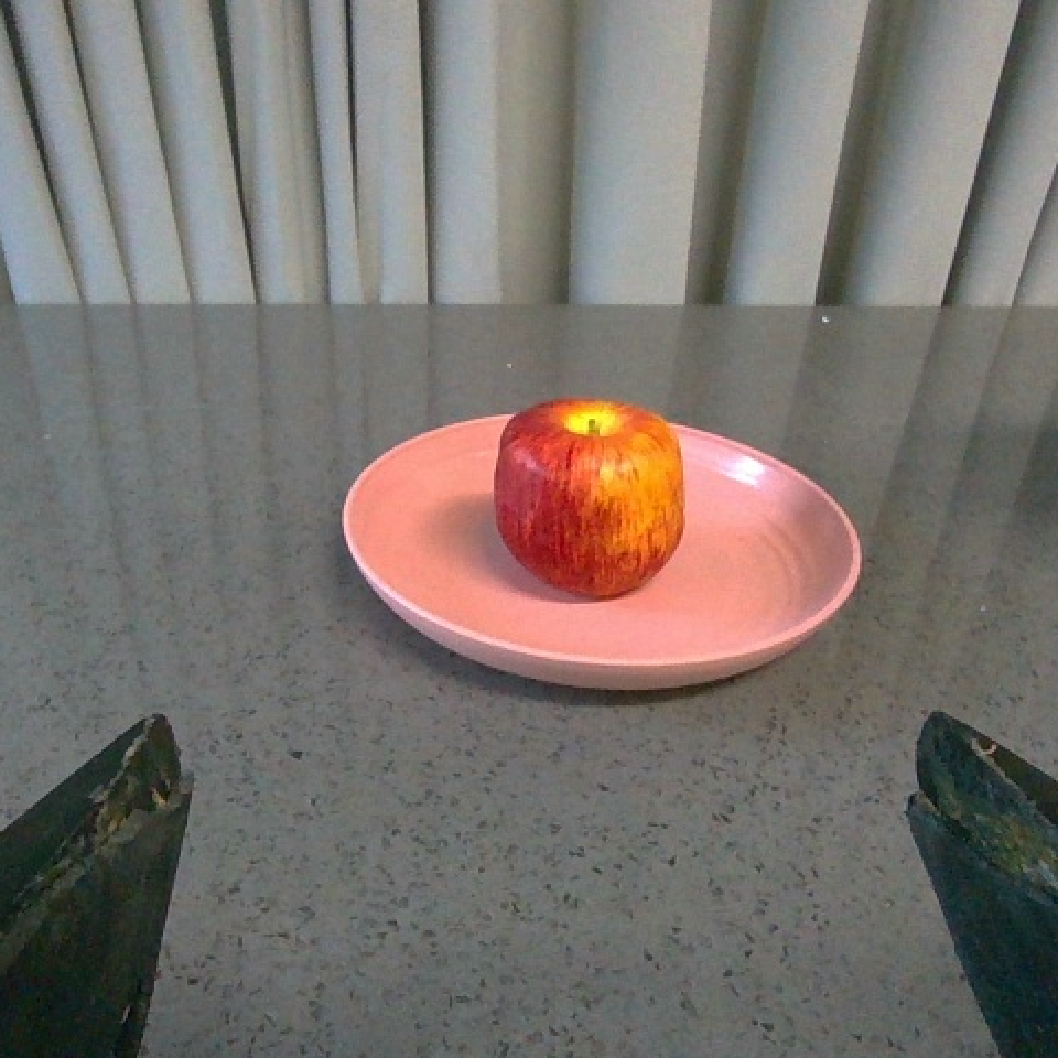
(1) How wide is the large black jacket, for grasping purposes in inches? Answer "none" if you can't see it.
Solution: none
(2) Where in the image can you see an apple? Answer "none" if you can't see it.
Solution: x=589, y=497
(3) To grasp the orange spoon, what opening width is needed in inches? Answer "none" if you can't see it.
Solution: none
